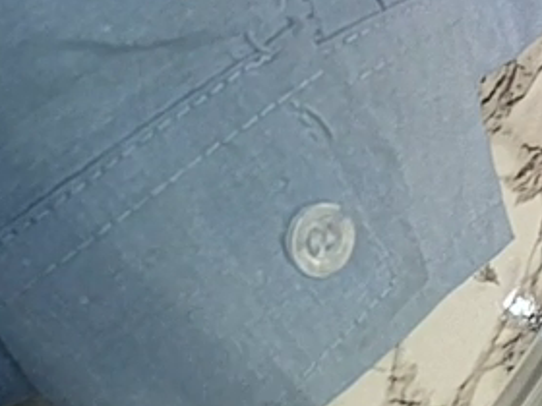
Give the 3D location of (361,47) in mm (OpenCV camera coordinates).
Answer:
(15, -25, 105)

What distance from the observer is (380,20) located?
107mm

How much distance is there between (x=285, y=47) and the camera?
96 millimetres

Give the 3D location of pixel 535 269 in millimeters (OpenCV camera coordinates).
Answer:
(71, 19, 166)

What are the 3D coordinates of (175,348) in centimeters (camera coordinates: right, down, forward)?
(-1.3, 2.1, 9.2)

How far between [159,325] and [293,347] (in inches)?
0.94

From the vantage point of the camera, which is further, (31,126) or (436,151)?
(436,151)

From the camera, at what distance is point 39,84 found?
7.8 cm

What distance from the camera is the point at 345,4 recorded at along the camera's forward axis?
102 mm

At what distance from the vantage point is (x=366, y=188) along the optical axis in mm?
108

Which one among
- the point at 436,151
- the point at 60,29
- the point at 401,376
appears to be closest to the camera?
the point at 60,29

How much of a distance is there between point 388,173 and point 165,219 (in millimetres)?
42

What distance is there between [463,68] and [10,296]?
91 mm

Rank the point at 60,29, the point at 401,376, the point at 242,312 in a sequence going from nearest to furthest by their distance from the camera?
1. the point at 60,29
2. the point at 242,312
3. the point at 401,376

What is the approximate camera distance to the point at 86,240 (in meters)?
0.09

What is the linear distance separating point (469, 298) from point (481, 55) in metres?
0.06

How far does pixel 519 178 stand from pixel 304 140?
3.13 inches

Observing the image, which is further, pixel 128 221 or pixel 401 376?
pixel 401 376

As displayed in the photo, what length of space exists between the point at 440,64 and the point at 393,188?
2.5 centimetres

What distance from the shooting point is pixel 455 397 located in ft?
0.51

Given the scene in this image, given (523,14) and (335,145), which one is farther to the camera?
(523,14)

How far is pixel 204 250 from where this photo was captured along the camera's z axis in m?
0.09

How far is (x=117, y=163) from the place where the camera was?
8.6 cm
